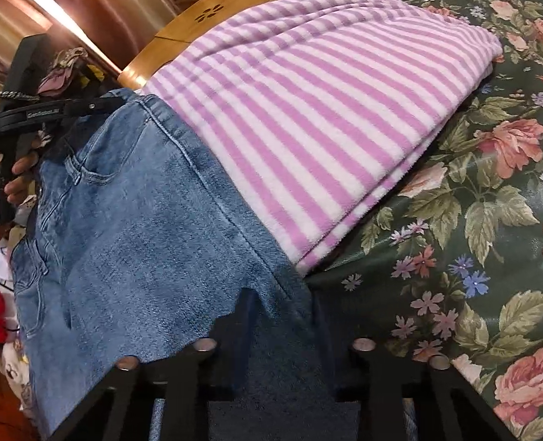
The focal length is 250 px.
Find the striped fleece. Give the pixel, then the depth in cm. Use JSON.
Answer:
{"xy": [309, 98], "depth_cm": 13.0}

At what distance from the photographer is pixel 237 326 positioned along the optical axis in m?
0.084

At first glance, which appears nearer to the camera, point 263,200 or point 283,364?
point 283,364

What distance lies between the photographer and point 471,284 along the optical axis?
9.1 centimetres

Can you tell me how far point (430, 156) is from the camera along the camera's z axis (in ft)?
0.376

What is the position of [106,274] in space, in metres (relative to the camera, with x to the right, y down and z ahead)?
(-0.105, 0.032, 0.135)

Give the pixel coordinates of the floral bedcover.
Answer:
(515, 209)

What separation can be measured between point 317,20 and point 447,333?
228mm

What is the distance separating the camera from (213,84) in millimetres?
168

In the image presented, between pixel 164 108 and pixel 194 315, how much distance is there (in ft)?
0.462

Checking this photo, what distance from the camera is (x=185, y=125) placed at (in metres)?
0.146

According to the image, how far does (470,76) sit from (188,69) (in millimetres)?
212

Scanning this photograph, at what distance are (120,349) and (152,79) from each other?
9.44 inches

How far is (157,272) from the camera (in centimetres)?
12.1

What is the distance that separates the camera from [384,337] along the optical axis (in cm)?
10.1

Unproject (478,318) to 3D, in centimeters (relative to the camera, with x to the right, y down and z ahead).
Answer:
(9.8, 4.5, 8.4)

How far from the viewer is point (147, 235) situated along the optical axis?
0.130 meters

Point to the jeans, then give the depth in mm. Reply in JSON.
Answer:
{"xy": [144, 230], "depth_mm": 131}

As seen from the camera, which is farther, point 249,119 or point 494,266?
point 249,119

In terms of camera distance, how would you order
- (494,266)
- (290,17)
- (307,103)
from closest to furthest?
(494,266)
(307,103)
(290,17)
